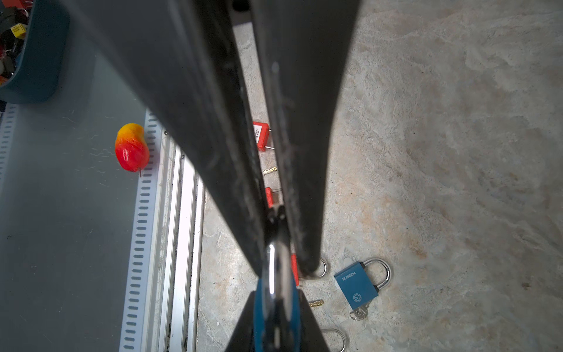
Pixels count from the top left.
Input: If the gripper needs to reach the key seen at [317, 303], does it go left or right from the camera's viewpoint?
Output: right
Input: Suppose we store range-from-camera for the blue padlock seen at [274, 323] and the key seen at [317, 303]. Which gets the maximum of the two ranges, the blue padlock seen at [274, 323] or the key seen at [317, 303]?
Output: the key
